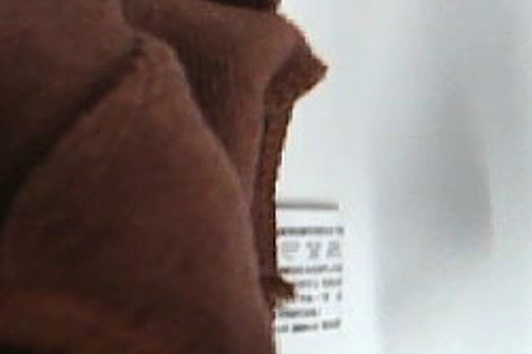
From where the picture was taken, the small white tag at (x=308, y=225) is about 20.3 cm away.
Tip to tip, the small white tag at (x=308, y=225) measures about 2.6 cm.
